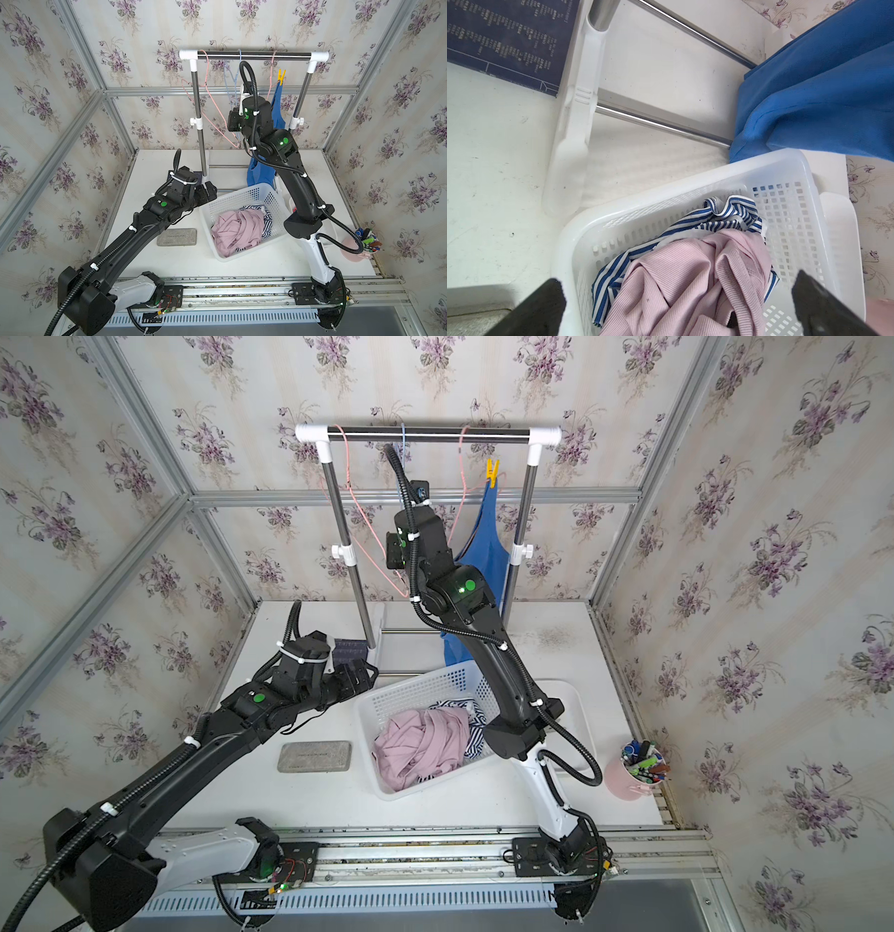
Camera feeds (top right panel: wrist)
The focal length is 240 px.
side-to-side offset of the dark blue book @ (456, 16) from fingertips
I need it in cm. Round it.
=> 22 centimetres to the left.
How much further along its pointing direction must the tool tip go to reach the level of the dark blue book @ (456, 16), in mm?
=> 203 millimetres.
